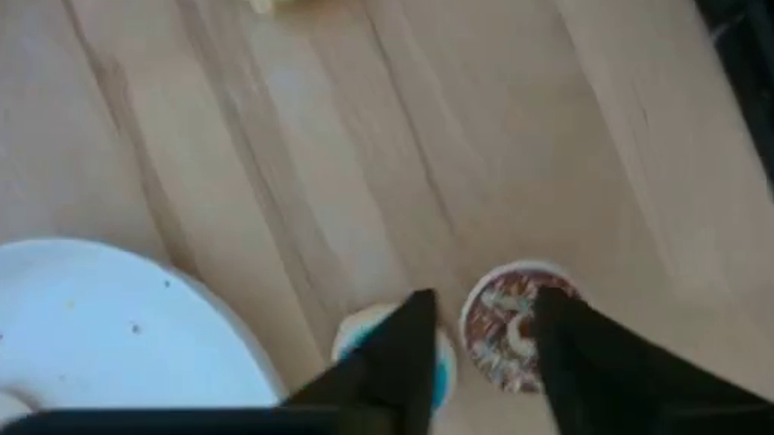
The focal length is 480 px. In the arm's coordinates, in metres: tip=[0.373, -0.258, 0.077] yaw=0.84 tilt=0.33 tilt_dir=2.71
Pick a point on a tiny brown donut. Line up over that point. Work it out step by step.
Tiny brown donut: pixel (510, 332)
Where the gripper would land: (483, 255)
Error right in the image ~ 0.010 m
Error up in the image ~ -0.026 m
Image right, in the arm's axes = (cos(yaw), sin(yaw)) = (cos(0.84), sin(0.84)) = (0.667, 0.745)
Image up, in the arm's axes = (-sin(yaw), cos(yaw)) = (-0.745, 0.667)
Move = error right * image right + error up * image up = 0.010 * (0.667, 0.745) + (-0.026) * (-0.745, 0.667) = (0.026, -0.010) m
Goal = tip + move = (0.373, -0.258) + (0.026, -0.010) = (0.399, -0.268) m
Distance to move = sqrt(0.026**2 + (-0.010)**2) = 0.028 m
Already lined up (within 0.02 m)? 0.028 >= 0.02, so no
